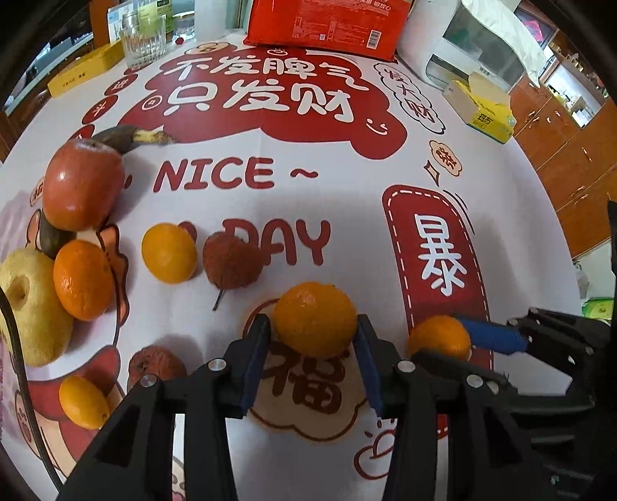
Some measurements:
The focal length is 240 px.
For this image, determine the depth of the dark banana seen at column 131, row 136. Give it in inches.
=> 5.5 inches
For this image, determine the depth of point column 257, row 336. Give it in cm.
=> 10.0 centimetres
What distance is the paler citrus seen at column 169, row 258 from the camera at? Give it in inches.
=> 4.2 inches
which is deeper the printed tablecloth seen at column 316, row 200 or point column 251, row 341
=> the printed tablecloth seen at column 316, row 200
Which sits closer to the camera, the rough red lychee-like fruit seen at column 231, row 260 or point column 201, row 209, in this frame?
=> the rough red lychee-like fruit seen at column 231, row 260
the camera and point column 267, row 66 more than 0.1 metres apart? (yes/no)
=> yes
